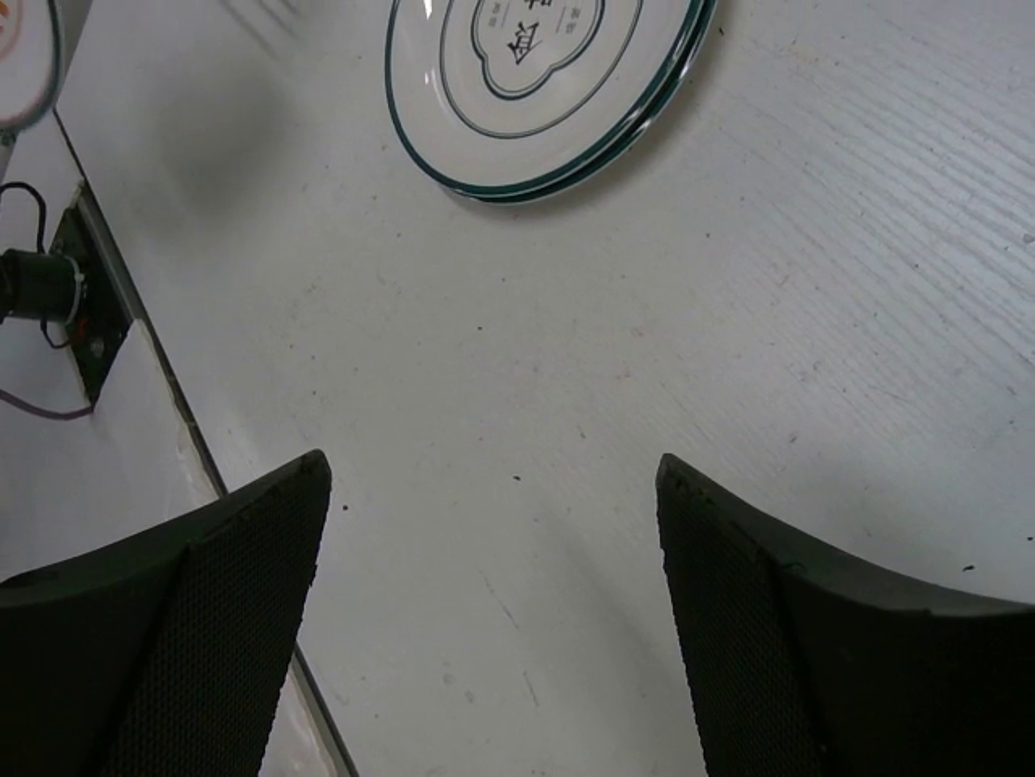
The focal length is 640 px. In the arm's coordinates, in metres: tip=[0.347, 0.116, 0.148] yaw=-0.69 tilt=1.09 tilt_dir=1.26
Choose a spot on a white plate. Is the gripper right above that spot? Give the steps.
White plate: pixel (508, 89)
Going straight down, the gripper lands at: (692, 461)
Offset right in the image ≈ -0.085 m
Offset up in the image ≈ 0.181 m
Image right, in the arm's axes = (cos(yaw), sin(yaw)) = (cos(-0.69), sin(-0.69)) = (0.771, -0.637)
Image up, in the arm's axes = (-sin(yaw), cos(yaw)) = (0.637, 0.771)
Move = offset right · image right + offset up · image up = -0.085 · (0.771, -0.637) + 0.181 · (0.637, 0.771) = (0.050, 0.194) m
Goal = tip + move = (0.347, 0.116) + (0.050, 0.194) = (0.397, 0.310) m
Length of the move = √(0.050² + 0.194²) = 0.200 m
Lined up (within 0.02 m)? 0.200 ≥ 0.02, so no
